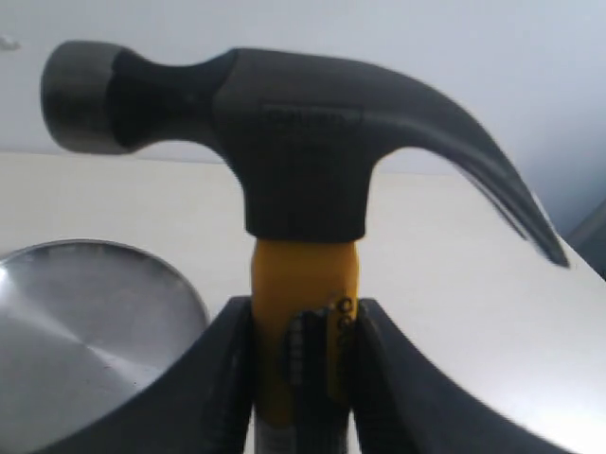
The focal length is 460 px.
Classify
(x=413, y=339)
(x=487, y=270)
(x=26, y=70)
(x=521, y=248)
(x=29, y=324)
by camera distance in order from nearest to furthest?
(x=29, y=324) → (x=26, y=70) → (x=413, y=339) → (x=487, y=270) → (x=521, y=248)

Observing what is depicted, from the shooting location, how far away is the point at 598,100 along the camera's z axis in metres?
0.85

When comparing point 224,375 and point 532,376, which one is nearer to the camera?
point 224,375

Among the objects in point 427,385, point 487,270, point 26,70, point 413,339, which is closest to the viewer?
point 427,385

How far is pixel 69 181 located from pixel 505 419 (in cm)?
52.3

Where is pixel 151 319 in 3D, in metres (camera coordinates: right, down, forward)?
(-0.132, 0.100, 0.415)

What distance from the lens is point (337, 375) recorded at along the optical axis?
0.330 feet

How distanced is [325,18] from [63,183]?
33.9 centimetres

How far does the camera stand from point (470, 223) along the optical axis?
0.78 meters

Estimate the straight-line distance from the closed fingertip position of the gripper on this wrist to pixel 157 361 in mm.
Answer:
311

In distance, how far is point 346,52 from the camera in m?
0.58

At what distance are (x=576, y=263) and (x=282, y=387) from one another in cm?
86.9

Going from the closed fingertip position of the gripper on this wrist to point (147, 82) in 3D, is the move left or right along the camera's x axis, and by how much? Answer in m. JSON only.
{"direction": "left", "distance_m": 0.029}

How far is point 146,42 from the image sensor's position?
474mm

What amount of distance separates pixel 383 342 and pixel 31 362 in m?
0.35

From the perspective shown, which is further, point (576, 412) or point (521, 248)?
point (521, 248)

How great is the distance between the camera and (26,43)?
433mm

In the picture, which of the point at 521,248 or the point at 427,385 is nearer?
the point at 427,385

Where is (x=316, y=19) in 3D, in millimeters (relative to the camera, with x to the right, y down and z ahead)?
(17, -210, 528)

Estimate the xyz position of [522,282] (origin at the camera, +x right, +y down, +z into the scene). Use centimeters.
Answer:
(33.2, 11.5, 70.6)

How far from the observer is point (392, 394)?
7.5 centimetres

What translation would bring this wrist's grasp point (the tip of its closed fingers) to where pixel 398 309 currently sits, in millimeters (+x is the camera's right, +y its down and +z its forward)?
(114, 92, 436)

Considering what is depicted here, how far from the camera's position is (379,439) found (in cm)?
8.4

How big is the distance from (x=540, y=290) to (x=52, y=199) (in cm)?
66.8

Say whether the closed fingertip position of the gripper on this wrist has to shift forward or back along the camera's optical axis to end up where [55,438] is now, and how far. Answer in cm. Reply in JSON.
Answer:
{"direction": "forward", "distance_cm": 20.3}

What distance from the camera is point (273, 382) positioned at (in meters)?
0.10

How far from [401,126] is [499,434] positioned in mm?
50
